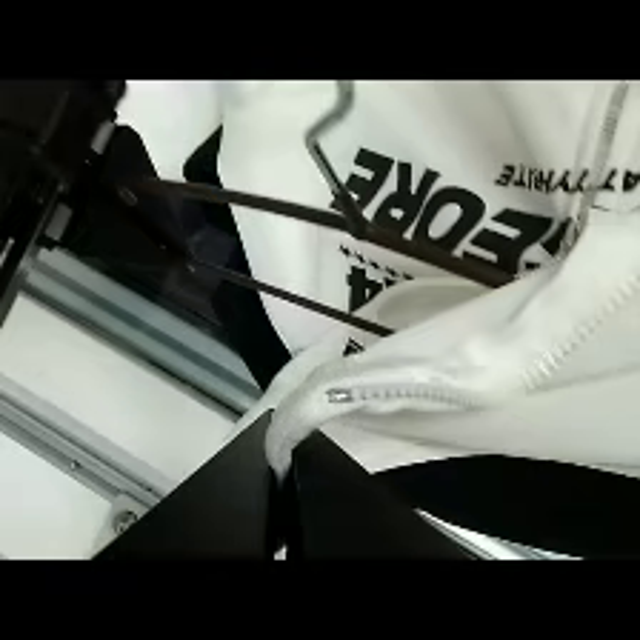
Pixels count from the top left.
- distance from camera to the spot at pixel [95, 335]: 507 mm
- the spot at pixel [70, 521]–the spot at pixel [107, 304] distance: 180 mm
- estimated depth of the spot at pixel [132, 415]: 506 mm
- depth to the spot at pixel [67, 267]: 506 mm
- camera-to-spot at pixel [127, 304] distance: 496 mm
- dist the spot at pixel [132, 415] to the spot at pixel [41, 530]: 131 mm
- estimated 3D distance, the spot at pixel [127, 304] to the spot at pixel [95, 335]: 37 mm
